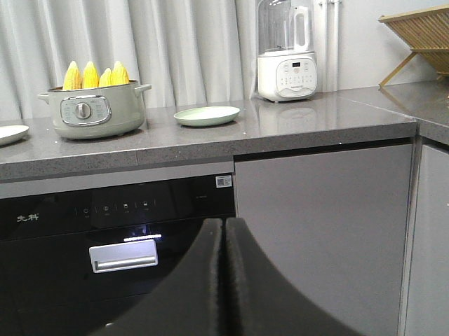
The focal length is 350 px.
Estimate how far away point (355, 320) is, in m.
1.065
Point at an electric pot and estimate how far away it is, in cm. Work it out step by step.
Location: (106, 111)
Edge pixels: (94, 88), (99, 137)
Span in pixels = √((99 − 94)² + (137 − 88)²) = 49 px
Physical span ≈ 12.6 cm
Depth = focal length × physical span ÷ span in pixels = 350 × 12.6 ÷ 49 = 90.0 cm
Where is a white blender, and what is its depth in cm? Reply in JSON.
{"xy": [295, 69], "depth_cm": 117.6}
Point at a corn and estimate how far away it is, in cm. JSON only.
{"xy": [72, 80], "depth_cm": 100.2}
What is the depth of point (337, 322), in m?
0.065
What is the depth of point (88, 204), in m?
0.861
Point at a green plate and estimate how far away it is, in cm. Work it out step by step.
Location: (191, 117)
Edge pixels: (176, 119), (238, 113)
Span in pixels = √((238 − 176)² + (119 − 113)²) = 62 px
Physical span ≈ 17.6 cm
Depth = focal length × physical span ÷ span in pixels = 350 × 17.6 ÷ 62 = 99.4 cm
